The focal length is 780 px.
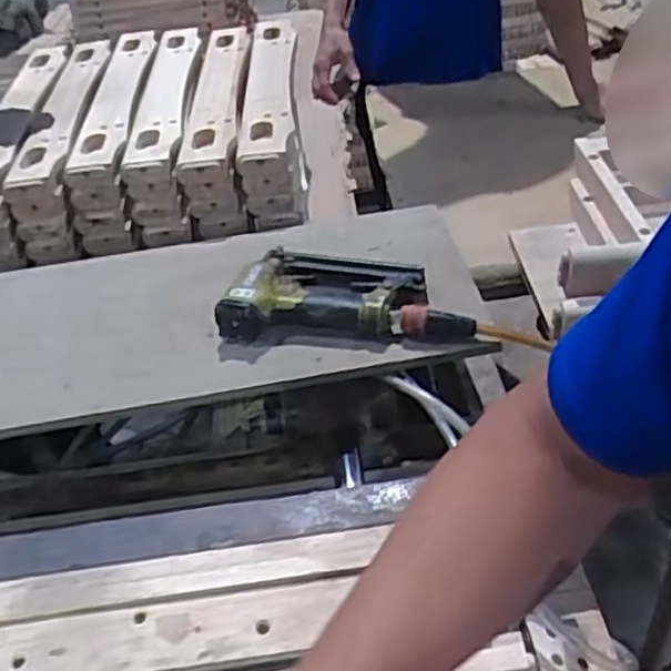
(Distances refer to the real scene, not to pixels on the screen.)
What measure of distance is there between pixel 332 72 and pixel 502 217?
1.806 feet

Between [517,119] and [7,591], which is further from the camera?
[517,119]

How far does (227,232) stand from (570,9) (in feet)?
2.732

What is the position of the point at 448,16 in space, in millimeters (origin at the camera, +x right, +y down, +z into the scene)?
(215, -607, 1460)

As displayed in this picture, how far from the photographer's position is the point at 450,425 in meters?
0.740

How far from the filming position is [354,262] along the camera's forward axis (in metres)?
0.871

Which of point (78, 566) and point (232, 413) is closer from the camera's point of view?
point (78, 566)

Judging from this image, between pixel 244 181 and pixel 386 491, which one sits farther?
pixel 244 181

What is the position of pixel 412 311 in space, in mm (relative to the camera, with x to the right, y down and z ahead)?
(76, -24, 777)

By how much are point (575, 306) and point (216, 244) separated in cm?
42.3

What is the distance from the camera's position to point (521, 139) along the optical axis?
1.306 metres

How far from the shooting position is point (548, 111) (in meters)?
1.350

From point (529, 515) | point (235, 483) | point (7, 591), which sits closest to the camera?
point (529, 515)

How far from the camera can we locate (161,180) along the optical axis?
0.972m

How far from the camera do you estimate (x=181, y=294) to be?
887mm

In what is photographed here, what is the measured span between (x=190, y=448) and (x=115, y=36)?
77.2 centimetres

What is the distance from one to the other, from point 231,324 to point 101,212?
31.0 centimetres

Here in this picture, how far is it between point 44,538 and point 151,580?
0.115 m

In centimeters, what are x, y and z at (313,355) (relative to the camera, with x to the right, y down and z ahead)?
(-2.2, 2.0, 78.3)

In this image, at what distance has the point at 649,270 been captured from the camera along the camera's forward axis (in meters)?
0.356

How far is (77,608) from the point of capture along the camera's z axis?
652 millimetres

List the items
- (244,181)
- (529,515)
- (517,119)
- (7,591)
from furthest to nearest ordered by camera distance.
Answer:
(517,119) > (244,181) > (7,591) > (529,515)

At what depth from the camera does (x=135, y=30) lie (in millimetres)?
1283
